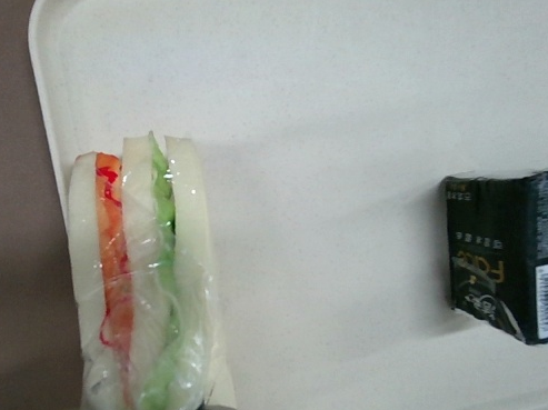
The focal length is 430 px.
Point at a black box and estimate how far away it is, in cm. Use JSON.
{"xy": [515, 255], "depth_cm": 17.9}
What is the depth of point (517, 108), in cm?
22.5
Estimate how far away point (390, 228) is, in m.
0.224
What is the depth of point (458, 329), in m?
0.237
